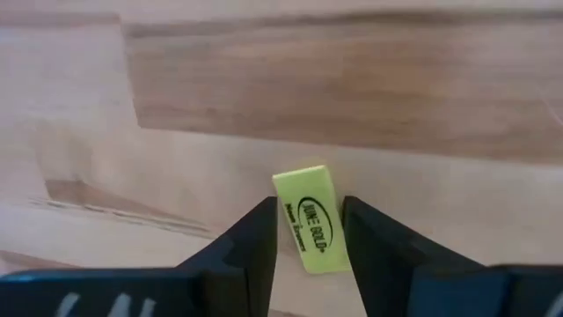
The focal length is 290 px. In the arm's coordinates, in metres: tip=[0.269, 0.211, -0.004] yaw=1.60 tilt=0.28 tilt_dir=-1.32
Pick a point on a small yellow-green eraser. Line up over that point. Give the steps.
Small yellow-green eraser: pixel (307, 216)
Going straight down, the gripper lands at: (314, 207)
Gap right in the image ≈ -0.003 m
Gap up in the image ≈ -0.004 m
Image right, in the arm's axes = (cos(yaw), sin(yaw)) = (cos(1.60), sin(1.60)) = (-0.029, 1.000)
Image up, in the arm's axes = (-sin(yaw), cos(yaw)) = (-1.000, -0.029)
Move = gap right × image right + gap up × image up = -0.003 × (-0.029, 1.000) + (-0.004) × (-1.000, -0.029) = (0.004, -0.003) m
Target = tip + move = (0.269, 0.211) + (0.004, -0.003) = (0.273, 0.208) m
Distance to move = √(0.004² + (-0.003)²) = 0.005 m
Lined up before moving (within 0.02 m)? 0.005 < 0.02, so yes
